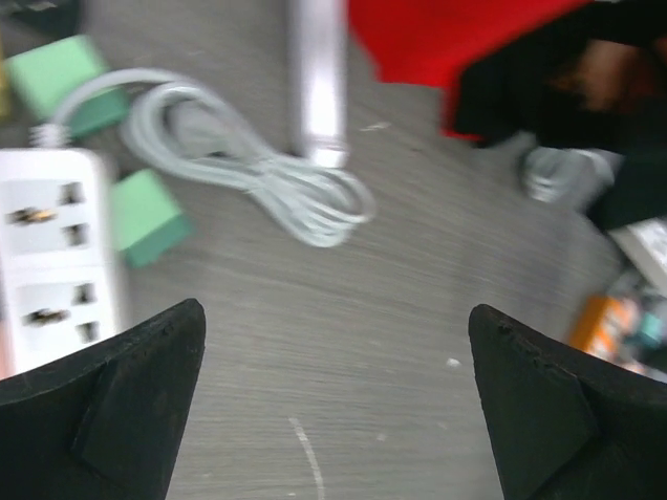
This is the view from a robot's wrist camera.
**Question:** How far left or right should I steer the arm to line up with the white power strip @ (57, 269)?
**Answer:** 13.7 cm to the left

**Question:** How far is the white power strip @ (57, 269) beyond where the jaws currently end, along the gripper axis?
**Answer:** 5.3 cm

